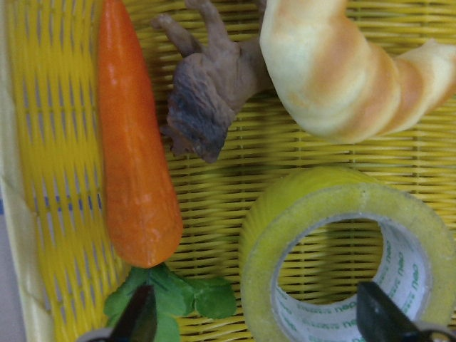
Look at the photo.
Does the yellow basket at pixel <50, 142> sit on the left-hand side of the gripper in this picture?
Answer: yes
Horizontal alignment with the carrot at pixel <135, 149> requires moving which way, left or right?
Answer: left
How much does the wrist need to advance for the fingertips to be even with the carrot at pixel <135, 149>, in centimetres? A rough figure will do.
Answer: 2
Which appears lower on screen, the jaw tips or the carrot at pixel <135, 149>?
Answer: the jaw tips
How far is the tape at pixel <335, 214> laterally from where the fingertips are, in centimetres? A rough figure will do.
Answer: right: 4
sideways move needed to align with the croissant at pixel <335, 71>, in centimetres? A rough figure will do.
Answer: right: 3
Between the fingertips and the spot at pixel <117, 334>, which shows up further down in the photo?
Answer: the spot at pixel <117, 334>
